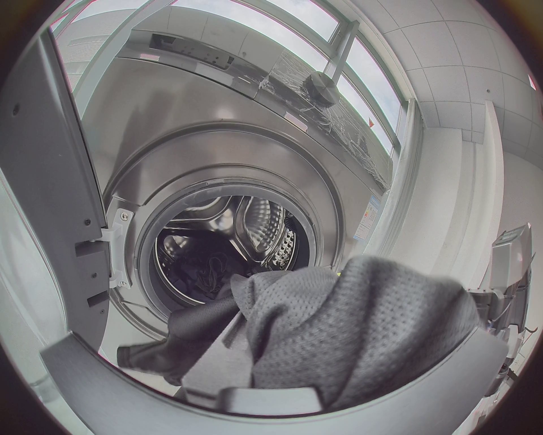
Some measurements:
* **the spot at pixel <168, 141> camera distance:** 137 millimeters
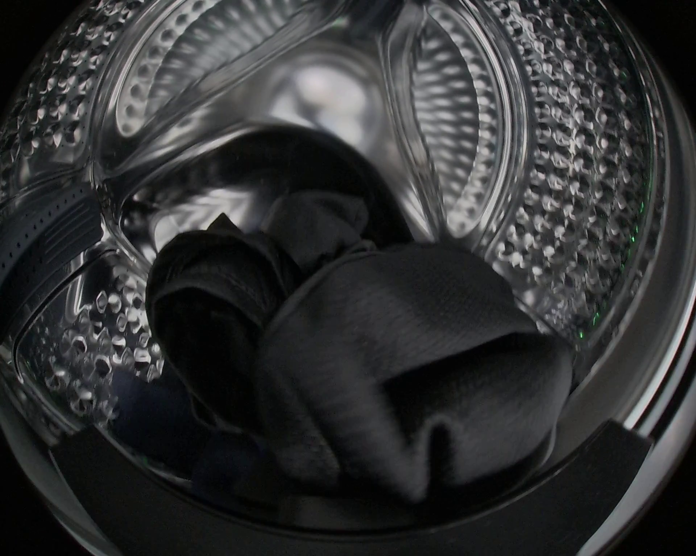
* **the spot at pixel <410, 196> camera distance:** 165 millimeters
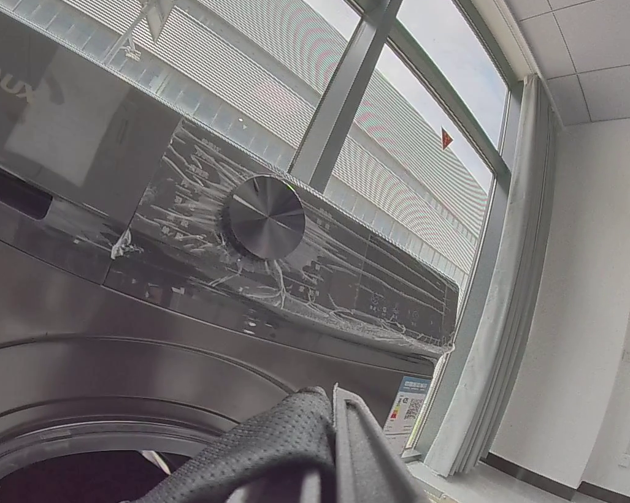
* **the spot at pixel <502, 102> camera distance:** 2043 millimeters
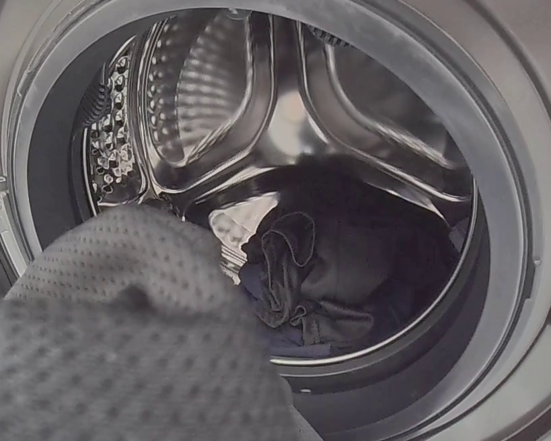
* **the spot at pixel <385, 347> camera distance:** 285 millimeters
